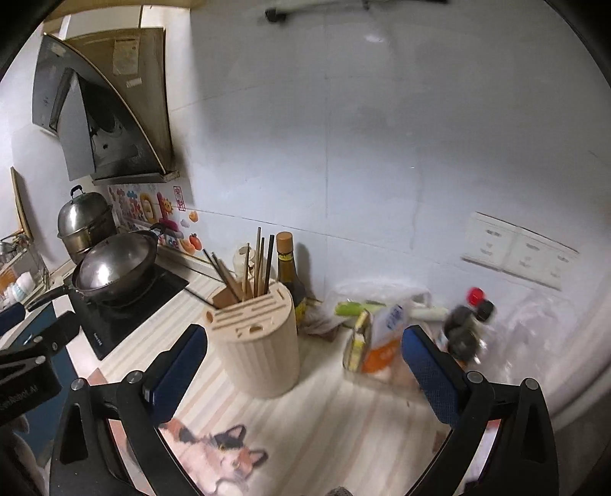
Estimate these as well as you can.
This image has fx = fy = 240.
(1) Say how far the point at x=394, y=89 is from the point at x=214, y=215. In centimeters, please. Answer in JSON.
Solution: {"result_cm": 51.0}
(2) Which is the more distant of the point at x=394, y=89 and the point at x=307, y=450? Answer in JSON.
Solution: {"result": "point at x=307, y=450"}
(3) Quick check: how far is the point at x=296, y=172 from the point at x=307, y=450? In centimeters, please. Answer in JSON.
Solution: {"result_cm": 50.8}
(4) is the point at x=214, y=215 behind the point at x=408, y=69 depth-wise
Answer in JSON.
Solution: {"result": true}
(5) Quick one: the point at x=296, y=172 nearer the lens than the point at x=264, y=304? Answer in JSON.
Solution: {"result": false}
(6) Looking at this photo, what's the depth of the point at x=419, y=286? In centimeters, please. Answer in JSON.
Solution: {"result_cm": 41.7}
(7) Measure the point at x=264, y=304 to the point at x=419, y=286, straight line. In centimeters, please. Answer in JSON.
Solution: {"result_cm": 29.2}
